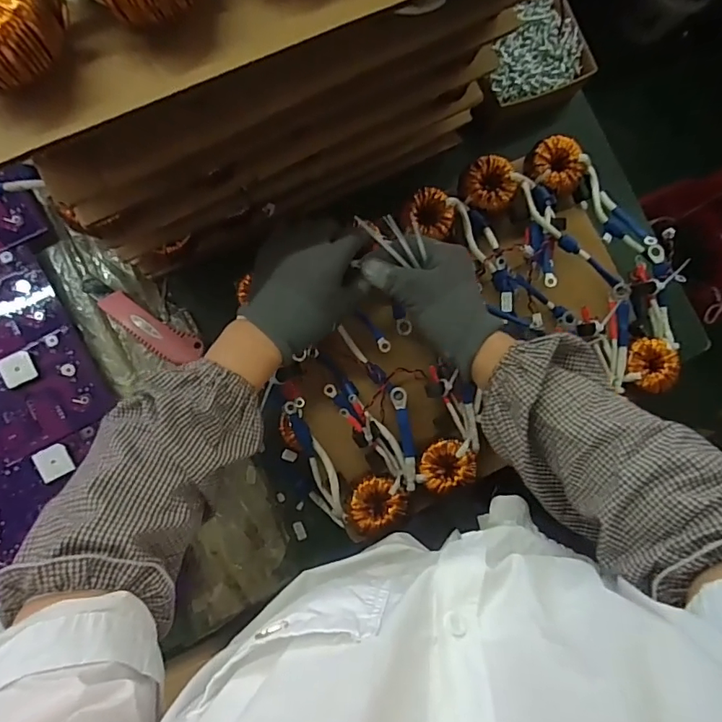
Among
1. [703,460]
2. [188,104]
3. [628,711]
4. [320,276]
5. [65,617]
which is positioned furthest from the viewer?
[320,276]

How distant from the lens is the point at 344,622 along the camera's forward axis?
230 millimetres

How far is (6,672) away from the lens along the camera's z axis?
9.88 inches

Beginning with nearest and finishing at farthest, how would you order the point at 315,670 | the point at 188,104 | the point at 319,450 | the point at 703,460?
the point at 315,670 < the point at 703,460 < the point at 188,104 < the point at 319,450

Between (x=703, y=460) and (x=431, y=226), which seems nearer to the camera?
(x=703, y=460)

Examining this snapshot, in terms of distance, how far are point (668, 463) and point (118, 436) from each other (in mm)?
370

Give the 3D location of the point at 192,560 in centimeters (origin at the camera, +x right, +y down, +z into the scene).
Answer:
(-18.5, 21.9, 53.9)

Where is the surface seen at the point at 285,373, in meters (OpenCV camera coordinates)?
(-0.074, 0.012, 0.478)

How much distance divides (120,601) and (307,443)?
0.22 m

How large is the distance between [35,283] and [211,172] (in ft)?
0.89

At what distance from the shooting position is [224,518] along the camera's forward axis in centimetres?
54.2

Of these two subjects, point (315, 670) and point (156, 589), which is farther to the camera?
point (156, 589)

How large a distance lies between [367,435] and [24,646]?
282 mm

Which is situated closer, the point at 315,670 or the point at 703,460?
the point at 315,670

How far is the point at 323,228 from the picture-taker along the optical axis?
1.442 ft

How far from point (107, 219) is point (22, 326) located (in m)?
0.21

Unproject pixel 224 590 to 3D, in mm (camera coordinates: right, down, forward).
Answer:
(-149, 249, 534)

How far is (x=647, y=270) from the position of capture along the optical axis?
53.2 cm

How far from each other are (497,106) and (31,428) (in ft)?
2.02

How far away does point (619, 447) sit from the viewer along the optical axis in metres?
0.32

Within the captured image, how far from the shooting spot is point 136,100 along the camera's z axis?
0.28 meters

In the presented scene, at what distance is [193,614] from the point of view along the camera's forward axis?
1.739 ft

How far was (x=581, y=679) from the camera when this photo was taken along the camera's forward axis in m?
0.20
